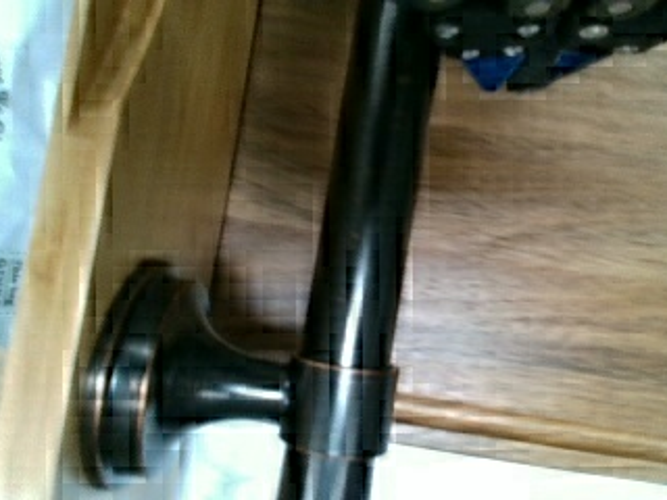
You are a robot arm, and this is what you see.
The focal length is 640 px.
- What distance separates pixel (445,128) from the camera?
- Looks like 21.3 cm.
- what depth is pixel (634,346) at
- Looks like 20.6 cm.
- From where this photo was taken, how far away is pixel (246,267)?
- Pixel (246,267) sits about 21.8 cm away.
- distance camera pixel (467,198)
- I'd say 21.2 cm.
